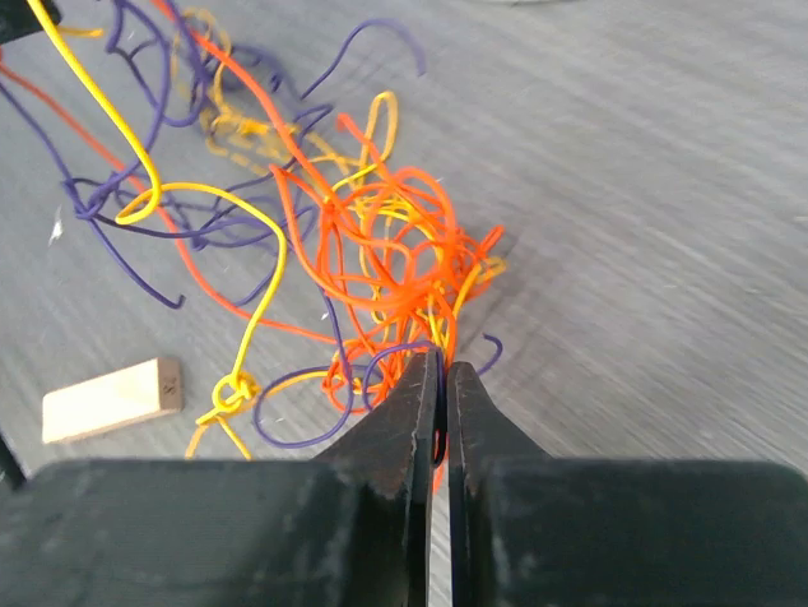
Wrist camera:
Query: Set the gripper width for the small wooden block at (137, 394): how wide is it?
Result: 0.027 metres
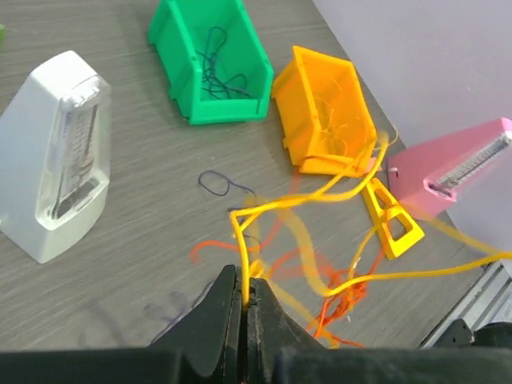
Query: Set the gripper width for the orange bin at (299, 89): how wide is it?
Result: 0.134 metres
